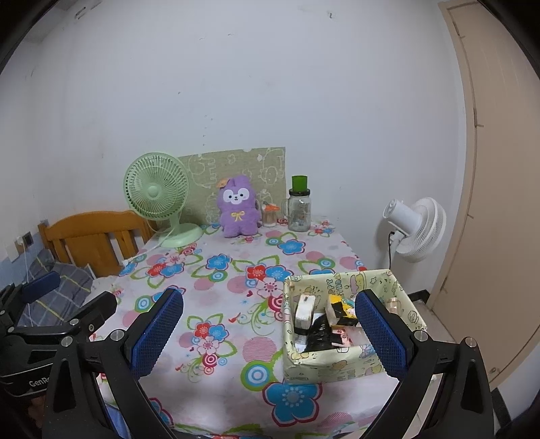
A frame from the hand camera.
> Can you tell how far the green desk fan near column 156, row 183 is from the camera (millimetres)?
Roughly 528 millimetres.
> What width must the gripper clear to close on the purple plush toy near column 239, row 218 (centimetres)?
Somewhere near 12.0 centimetres.
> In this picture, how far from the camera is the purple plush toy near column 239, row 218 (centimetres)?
Estimated at 68.8 centimetres.
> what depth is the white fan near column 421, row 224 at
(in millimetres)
Approximately 665 millimetres.
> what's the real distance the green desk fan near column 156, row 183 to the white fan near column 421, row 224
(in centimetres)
About 94.6 centimetres.
